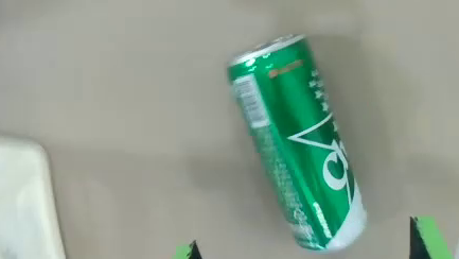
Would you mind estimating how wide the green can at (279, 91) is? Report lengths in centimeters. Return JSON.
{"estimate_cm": 4.9}
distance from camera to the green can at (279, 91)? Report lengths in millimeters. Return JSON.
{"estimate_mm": 214}
